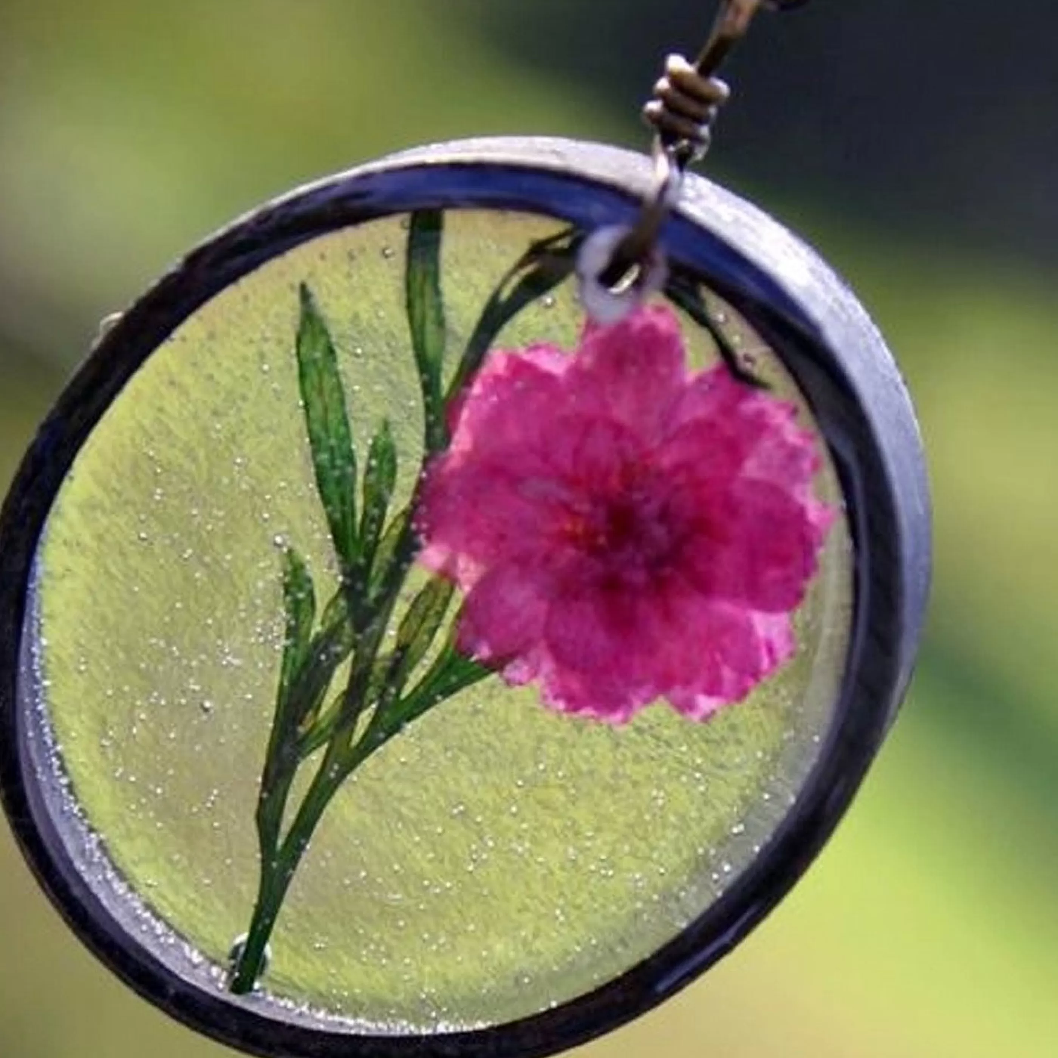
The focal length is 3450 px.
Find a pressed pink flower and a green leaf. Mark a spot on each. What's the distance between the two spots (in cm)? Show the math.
Pressed pink flower: pixel (624, 523), depth ≈ 12.4 cm
Green leaf: pixel (327, 429), depth ≈ 12.5 cm
Difference in the image plane ≈ 1.1 cm
Depth difference = 12.5 - 12.4 = 0.1 cm
Total distance = sqrt(difference in the image plane^2 + depth difference^2) = sqrt(1.1^2 + 0.1^2) = 1.1 cm
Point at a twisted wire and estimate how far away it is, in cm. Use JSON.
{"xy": [685, 108], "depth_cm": 12.0}
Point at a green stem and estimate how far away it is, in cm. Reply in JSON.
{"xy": [322, 782], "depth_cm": 12.8}
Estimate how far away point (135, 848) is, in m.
0.130
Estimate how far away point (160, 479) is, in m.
0.126
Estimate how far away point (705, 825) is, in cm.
12.6
